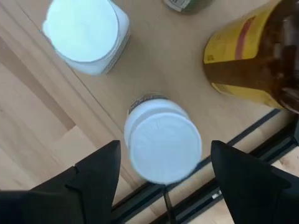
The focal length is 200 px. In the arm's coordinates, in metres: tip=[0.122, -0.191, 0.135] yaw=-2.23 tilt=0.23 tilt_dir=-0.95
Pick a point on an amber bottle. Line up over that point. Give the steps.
Amber bottle: pixel (275, 59)
Going straight down, the gripper lands at: (168, 147)
Gap right in the image ~ 0.054 m
Gap up in the image ~ 0.047 m
Image right, in the arm's axes = (cos(yaw), sin(yaw)) = (cos(-2.23), sin(-2.23)) = (-0.612, -0.790)
Image up, in the arm's axes = (-sin(yaw), cos(yaw)) = (0.790, -0.612)
Move = gap right * image right + gap up * image up = 0.054 * (-0.612, -0.790) + 0.047 * (0.790, -0.612) = (0.004, -0.071) m
Goal = tip + move = (0.122, -0.191) + (0.004, -0.071) = (0.126, -0.262) m
Distance to move = sqrt(0.004**2 + (-0.071)**2) = 0.071 m
Already lined up (within 0.02 m)? 0.071 >= 0.02, so no
